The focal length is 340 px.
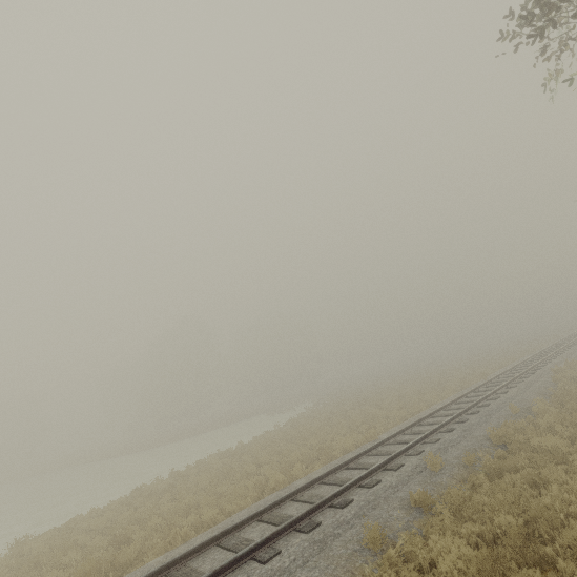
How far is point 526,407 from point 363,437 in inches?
263

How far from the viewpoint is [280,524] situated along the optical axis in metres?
8.41

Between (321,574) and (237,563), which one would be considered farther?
(237,563)

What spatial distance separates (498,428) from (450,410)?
5.14 meters

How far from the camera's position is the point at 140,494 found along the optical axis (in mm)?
16314

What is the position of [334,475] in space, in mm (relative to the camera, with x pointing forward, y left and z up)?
(11214, -1477, -6072)

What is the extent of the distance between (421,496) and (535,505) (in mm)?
2129

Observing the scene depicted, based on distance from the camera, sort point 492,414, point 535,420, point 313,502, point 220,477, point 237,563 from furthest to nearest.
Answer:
point 220,477
point 492,414
point 535,420
point 313,502
point 237,563

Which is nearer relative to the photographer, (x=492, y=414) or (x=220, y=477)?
(x=492, y=414)

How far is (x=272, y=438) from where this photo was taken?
2332 cm

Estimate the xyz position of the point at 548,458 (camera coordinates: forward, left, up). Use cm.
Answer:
(896, -662, -434)

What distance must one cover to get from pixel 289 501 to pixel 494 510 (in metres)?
5.29

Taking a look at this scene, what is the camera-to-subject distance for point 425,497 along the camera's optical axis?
780cm

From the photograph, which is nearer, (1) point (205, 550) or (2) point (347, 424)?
(1) point (205, 550)

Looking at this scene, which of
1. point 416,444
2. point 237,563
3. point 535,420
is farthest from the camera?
point 535,420

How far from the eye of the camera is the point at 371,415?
22.1 m

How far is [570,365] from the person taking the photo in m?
19.6

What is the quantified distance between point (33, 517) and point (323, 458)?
2189cm
